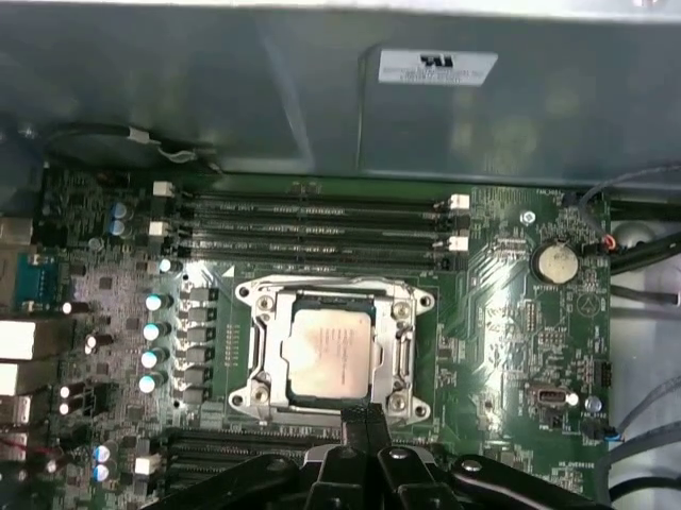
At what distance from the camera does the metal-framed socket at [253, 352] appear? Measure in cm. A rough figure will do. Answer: About 21 cm.
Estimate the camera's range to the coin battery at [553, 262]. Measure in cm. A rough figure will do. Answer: The coin battery at [553, 262] sits about 21 cm away.
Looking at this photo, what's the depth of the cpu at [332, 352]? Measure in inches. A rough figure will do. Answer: About 8 in.
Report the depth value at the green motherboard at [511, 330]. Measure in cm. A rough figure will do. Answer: 22 cm.
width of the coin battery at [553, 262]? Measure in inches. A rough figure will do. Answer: I'd put it at 1 in.
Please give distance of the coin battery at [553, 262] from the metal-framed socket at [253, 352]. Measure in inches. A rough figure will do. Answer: Close to 6 in.
